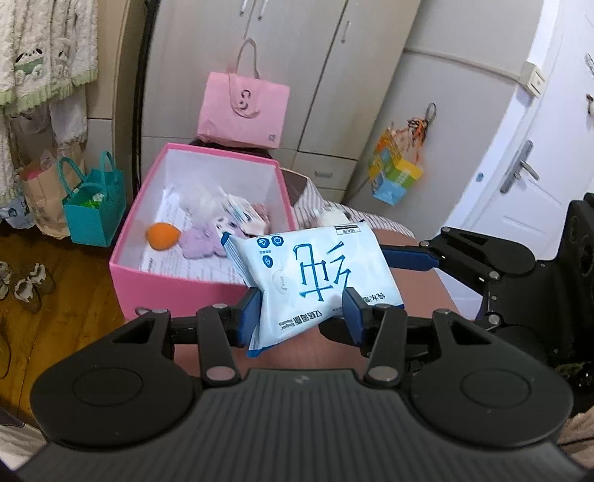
depth from camera for the white plush @ (329, 217)
Give it in inches. Number only.
Answer: 19.0
Tell me how far it is between the spot at (472, 219) and the white door @ (520, 178). Give it in inches. Number only.
Answer: 9.6
Find an orange ball and give the pixel.
Answer: (162, 237)
